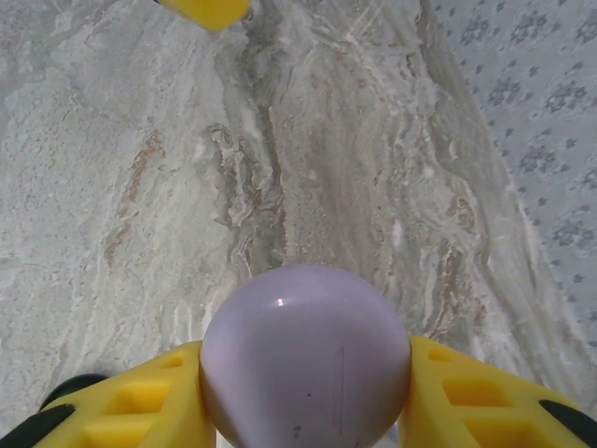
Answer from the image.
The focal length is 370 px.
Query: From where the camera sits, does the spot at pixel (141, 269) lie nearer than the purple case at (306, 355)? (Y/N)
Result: N
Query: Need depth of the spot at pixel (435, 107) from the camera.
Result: 518 mm
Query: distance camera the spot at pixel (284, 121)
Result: 387 mm
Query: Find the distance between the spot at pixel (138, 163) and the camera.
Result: 304 mm
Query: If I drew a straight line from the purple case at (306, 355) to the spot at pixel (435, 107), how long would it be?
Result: 520 mm
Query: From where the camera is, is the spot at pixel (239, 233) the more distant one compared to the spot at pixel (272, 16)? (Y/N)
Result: N
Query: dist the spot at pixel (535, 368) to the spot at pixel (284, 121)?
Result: 408 mm
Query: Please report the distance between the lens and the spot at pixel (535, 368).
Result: 425 mm
